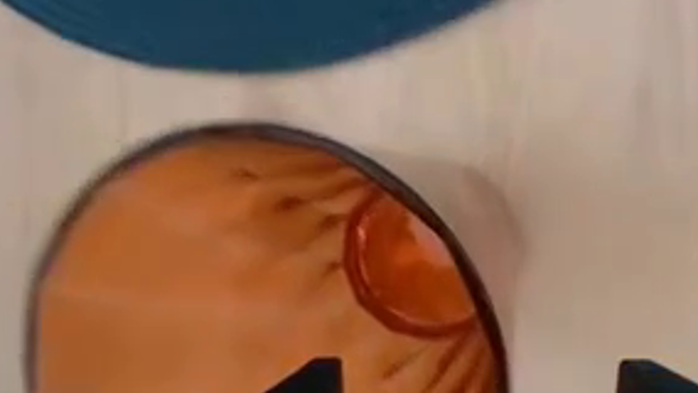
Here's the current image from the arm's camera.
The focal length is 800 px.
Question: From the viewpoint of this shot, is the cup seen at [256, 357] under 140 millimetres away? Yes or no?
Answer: No

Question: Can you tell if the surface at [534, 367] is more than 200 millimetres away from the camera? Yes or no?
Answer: Yes

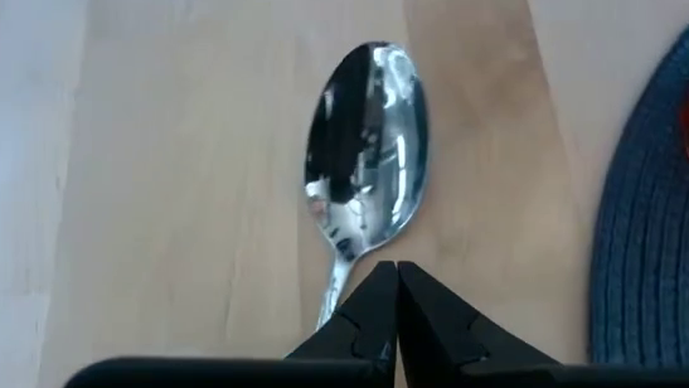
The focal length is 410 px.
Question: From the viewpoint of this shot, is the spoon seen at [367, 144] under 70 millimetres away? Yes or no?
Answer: No

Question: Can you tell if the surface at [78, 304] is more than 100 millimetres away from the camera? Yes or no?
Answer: Yes

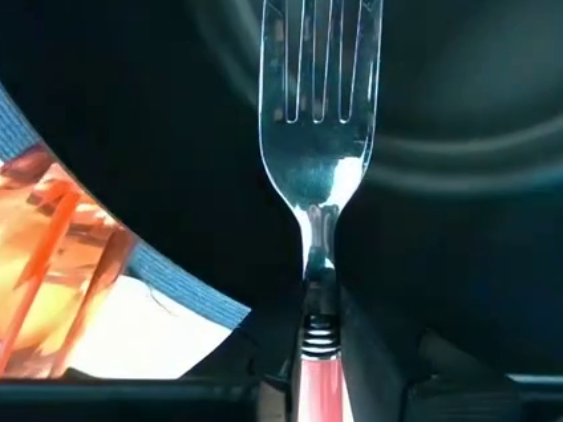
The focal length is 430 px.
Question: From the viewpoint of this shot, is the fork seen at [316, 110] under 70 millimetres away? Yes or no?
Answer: No

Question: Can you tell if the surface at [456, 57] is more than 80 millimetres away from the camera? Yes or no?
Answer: Yes

